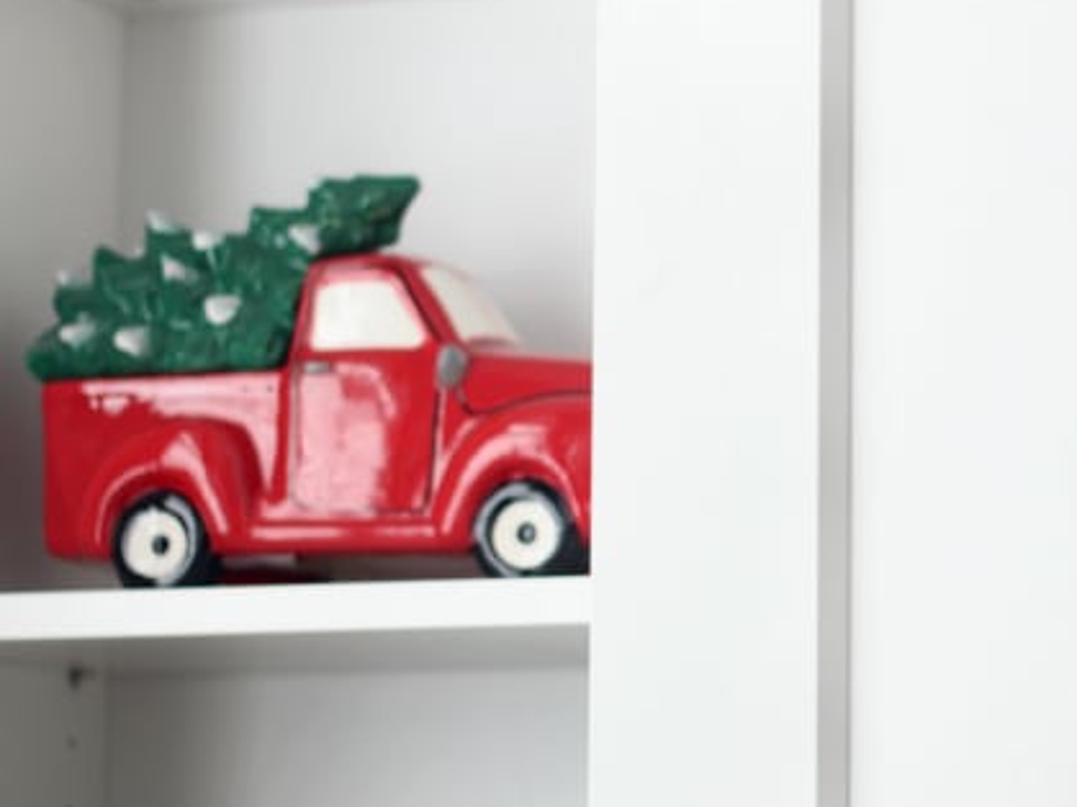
The red ceramic truck is at a depth of 5.3ft.
Taking its longest dimension, the green ceramic christmas tree measures about 0.7ft.
The longest visible dimension of the red ceramic truck is 0.8ft.
